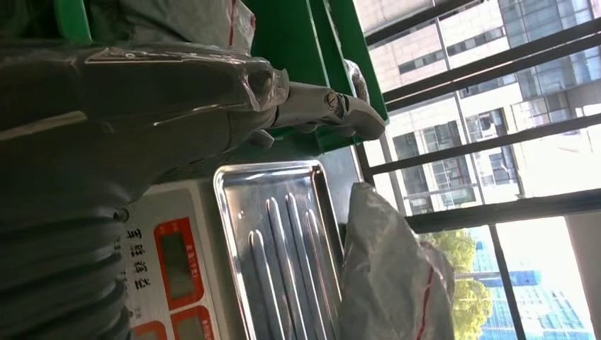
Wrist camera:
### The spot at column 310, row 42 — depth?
I'd say 0.478 meters.

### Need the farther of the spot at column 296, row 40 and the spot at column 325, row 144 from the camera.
The farther one is the spot at column 325, row 144.

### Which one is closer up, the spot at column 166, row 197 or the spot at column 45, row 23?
The spot at column 45, row 23 is nearer the lens.

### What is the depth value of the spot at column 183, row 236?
I'd say 0.252 meters.

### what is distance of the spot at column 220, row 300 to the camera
Roughly 0.258 meters.

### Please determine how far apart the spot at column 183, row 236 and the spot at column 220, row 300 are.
I get 0.063 meters.

